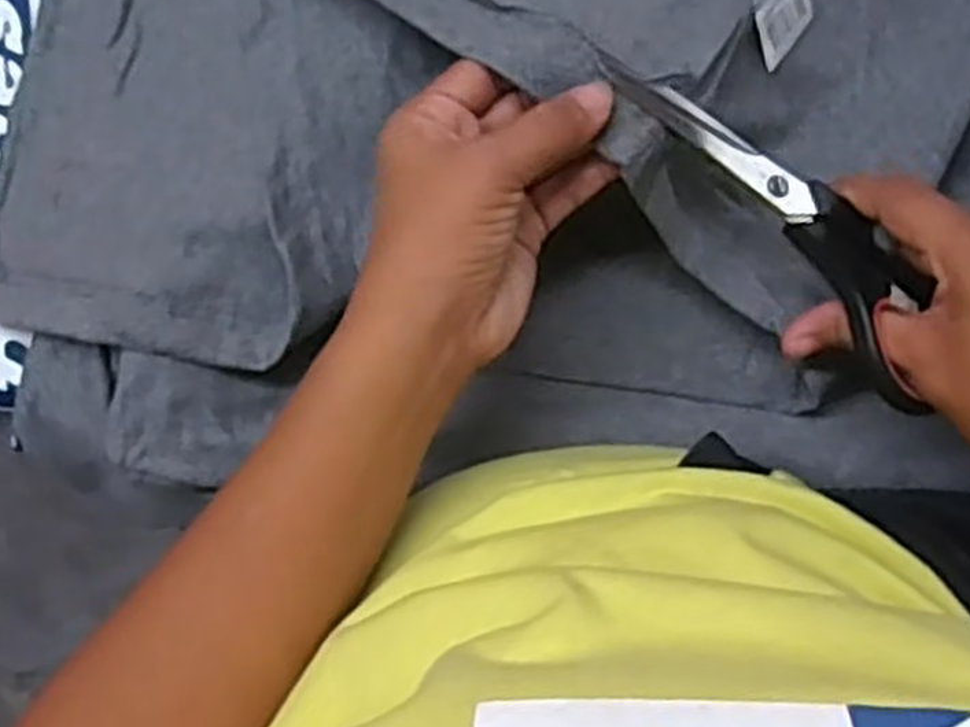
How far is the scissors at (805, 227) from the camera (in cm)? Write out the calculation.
Edges: (611, 58), (923, 414)
Real span parallel to the image plane ~ 17.0 cm
Span in pixels = sqrt((923 - 611)**2 + (414 - 58)**2) = 473 px
Focal length ~ 1050 px
Distance from the camera = focal length * real span / span in pixels = 1050 * 17.0 / 473 = 37.7 cm
